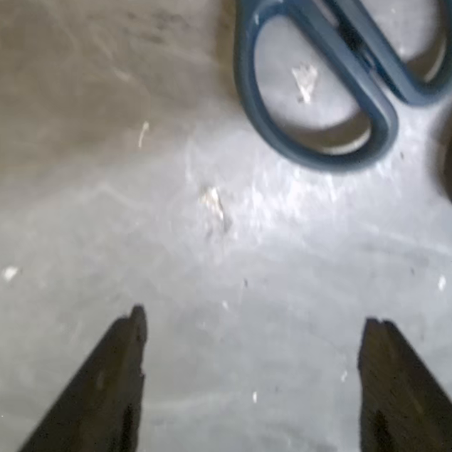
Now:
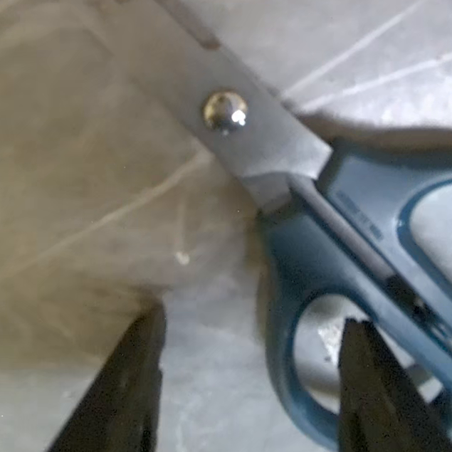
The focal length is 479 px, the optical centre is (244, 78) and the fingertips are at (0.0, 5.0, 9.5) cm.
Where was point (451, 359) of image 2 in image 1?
[379, 88]
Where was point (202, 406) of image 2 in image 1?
[205, 133]
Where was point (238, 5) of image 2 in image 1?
out of view
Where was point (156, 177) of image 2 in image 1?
out of view
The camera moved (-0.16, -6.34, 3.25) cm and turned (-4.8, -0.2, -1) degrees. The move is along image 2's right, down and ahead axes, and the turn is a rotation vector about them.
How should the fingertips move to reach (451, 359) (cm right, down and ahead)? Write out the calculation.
Match in image 1: (379, 88)
Lens distortion: small
Corrected for the turn = (379, 88) rotated by (4.8, 0.2, 1) degrees = (381, 50)
Shift in y = 50 - 359 = -309 px
Pixels from centre = 50 - 78 = -28 px
Depth = (focal length * move down - pixels from centre * move ahead) / shift = (479 * (-6.34) - (-28) * 3.25) / (-309) = (-3036.86 - (-91)) / (-309) = -2945.86 / (-309) = 9.5 cm
Right of the camera ~ 4.1 cm
Down from the camera ~ 5.3 cm
From the fingertips = (right, down, depth) - fingertips = (4.1, 5.3, 9.5) - (0.0, 5.0, 9.5) = (4.1, 0.3, 0.0) cm
Between the fingers? maybe
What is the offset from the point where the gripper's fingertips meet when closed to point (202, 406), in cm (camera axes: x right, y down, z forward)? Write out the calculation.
Match in image 1: (205, 133)
Lens distortion: small
Corrected for the turn = (205, 133) rotated by (4.8, 0.2, 1) degrees = (206, 92)
Shift in y = 92 - 406 = -314 px
Pixels from centre = 92 - 78 = 14 px
Depth = (focal length * move down - pixels from centre * move ahead) / shift = (479 * (-6.34) - 14 * 3.25) / (-314) = (-3036.86 - 45.5) / (-314) = -3082.36 / (-314) = 9.8 cm
Right of the camera ~ -0.9 cm
Down from the camera ~ 6.3 cm
From the fingertips = (right, down, depth) - fingertips = (-0.9, 6.3, 9.8) - (0.0, 5.0, 9.5) = (-0.9, 1.3, 0.3) cm
Between the fingers? maybe
